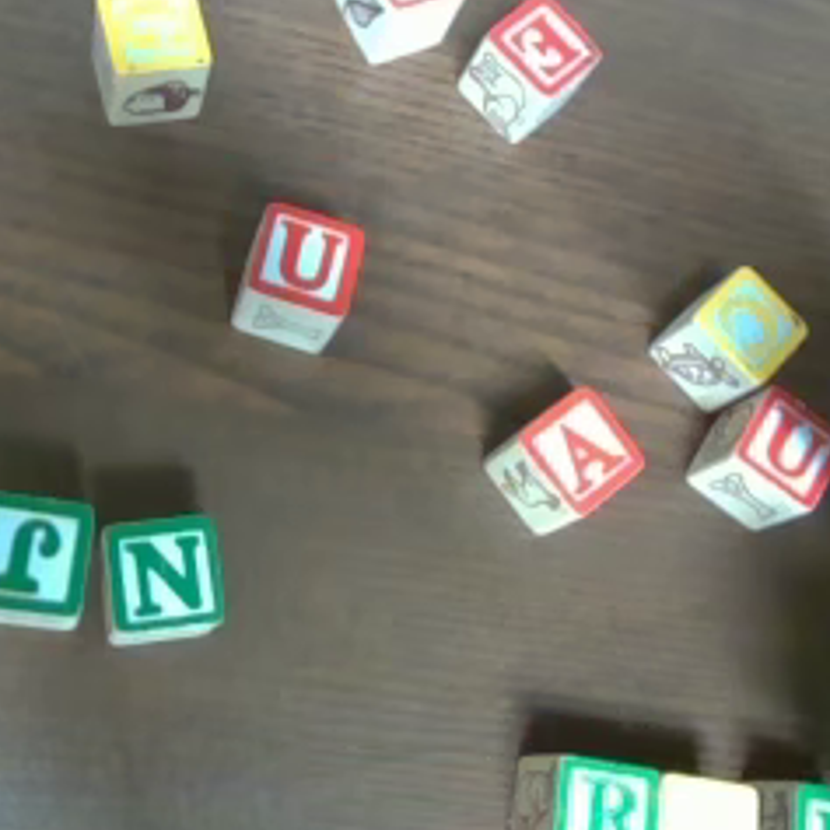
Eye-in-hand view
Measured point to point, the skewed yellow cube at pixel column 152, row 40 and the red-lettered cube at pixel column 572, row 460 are 18 cm apart.
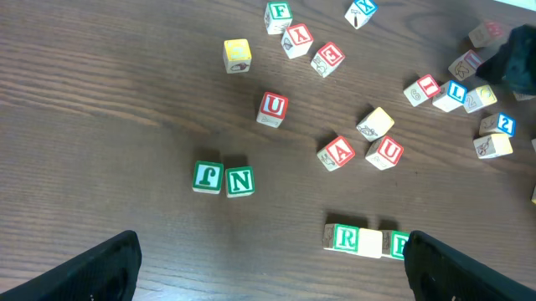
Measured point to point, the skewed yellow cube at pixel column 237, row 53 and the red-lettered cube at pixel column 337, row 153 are 18 cm apart.
